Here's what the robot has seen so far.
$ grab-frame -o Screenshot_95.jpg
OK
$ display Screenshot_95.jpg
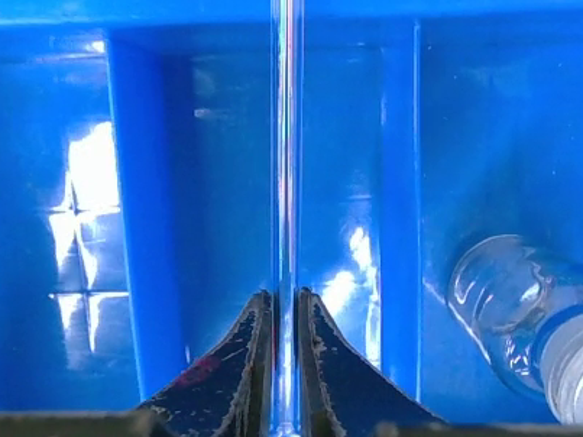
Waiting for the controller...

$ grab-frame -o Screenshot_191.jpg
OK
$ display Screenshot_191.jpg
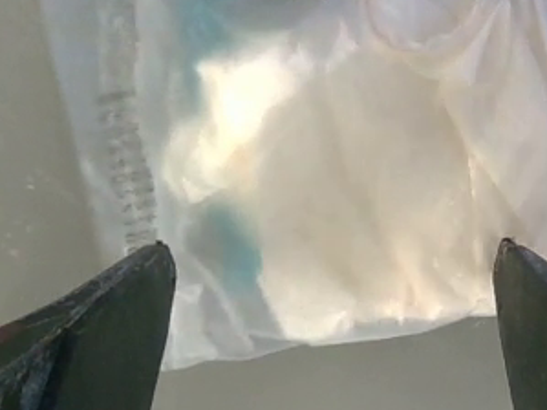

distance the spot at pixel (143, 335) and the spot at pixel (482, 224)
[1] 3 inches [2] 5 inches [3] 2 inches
1
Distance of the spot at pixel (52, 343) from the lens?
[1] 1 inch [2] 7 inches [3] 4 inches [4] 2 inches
3
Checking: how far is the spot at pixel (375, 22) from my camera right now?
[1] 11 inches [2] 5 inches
2
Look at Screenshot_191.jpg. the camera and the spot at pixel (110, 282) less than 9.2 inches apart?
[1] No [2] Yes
2
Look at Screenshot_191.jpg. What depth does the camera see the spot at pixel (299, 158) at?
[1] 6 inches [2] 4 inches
1
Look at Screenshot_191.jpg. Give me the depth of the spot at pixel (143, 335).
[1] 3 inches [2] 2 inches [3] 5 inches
3
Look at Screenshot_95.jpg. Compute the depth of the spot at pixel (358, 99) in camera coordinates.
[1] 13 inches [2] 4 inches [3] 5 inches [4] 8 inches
4
